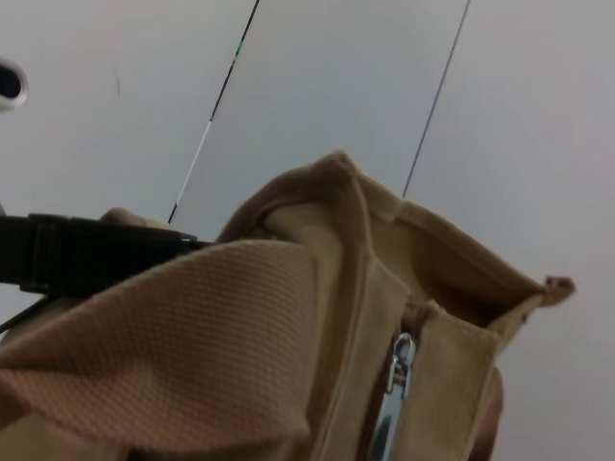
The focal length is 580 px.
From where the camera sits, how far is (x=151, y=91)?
2.854ft

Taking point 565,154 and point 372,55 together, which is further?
point 372,55

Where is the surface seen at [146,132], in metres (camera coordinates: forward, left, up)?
(0.871, 0.238, 0.145)

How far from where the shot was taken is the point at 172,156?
0.90m

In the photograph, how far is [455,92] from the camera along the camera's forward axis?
746 millimetres

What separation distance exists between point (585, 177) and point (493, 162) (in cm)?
10.1

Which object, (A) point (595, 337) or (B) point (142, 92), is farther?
(B) point (142, 92)

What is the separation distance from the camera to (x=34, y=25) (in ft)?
2.46

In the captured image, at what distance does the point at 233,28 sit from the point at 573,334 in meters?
0.68

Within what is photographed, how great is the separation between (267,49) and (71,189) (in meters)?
0.37

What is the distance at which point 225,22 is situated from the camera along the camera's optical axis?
94.4 centimetres

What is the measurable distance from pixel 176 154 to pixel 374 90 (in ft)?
1.05

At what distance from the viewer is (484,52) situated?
2.442ft

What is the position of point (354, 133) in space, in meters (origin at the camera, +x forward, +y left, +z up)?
(0.796, -0.064, 0.132)

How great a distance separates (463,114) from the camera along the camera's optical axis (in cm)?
72.9

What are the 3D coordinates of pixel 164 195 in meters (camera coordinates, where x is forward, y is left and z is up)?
(0.900, 0.219, 0.054)

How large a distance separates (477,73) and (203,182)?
1.400 feet

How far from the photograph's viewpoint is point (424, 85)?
76.9 centimetres

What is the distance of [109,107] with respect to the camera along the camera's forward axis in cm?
82.9

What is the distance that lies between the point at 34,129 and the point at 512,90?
0.60 metres

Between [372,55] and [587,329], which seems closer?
[587,329]
